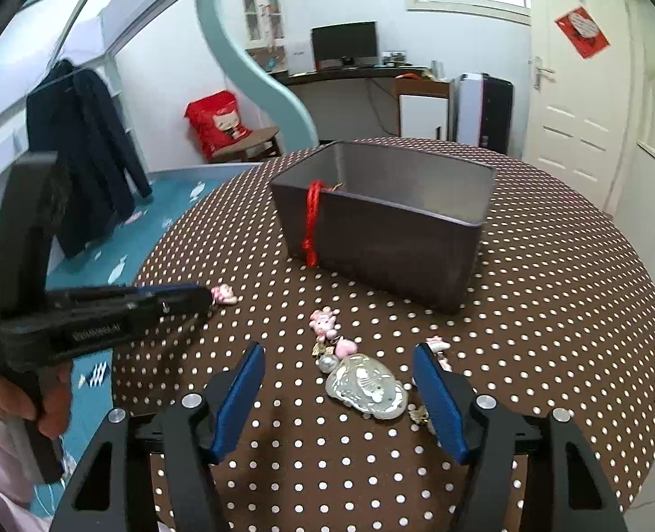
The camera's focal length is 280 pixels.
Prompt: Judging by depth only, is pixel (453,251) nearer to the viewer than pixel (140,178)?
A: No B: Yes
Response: B

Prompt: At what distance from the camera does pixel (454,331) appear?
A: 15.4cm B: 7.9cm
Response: A

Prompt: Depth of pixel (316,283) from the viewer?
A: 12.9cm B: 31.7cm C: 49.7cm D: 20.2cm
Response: D

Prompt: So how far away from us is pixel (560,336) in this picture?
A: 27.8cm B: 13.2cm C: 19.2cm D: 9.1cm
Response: B

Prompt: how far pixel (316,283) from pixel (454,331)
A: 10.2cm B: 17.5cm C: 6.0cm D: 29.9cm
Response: A

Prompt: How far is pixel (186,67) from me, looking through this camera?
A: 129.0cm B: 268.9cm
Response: A

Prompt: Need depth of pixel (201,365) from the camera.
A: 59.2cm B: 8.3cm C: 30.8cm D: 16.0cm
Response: D

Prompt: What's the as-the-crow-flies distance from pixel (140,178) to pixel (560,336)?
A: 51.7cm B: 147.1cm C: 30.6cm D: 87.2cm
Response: B

